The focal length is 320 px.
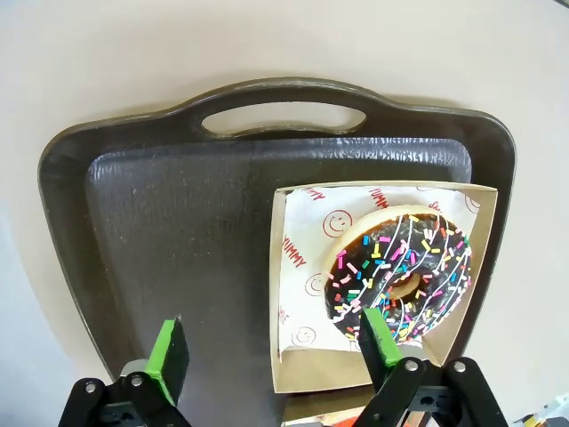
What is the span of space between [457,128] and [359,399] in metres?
0.214

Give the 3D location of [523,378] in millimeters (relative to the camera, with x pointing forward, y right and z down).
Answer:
(309, 324, 218)

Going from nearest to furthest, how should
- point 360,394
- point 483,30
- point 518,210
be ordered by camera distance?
point 483,30, point 518,210, point 360,394

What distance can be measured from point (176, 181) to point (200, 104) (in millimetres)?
57

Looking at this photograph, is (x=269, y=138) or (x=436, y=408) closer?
(x=436, y=408)

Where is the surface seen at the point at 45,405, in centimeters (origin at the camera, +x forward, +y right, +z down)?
(26.8, -29.5, 23.2)

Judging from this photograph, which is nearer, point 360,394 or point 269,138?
point 269,138

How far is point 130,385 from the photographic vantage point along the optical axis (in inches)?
3.28

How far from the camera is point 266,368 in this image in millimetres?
239

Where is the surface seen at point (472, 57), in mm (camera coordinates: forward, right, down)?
(161, 119, -101)

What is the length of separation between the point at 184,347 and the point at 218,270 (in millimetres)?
83

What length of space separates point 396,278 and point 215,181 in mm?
115

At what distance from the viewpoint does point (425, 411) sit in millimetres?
84

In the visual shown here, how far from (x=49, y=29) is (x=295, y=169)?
182 mm

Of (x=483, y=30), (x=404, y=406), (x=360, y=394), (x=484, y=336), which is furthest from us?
(x=484, y=336)

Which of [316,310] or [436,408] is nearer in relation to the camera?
[436,408]

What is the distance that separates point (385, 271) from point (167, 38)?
0.173m

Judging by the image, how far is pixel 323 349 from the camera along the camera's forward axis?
21.4 centimetres

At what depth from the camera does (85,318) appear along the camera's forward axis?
0.601 feet

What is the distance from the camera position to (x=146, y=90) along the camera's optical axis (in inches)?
6.29

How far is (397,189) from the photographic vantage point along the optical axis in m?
0.165

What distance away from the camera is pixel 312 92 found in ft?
0.443

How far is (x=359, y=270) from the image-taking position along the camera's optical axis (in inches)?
6.46
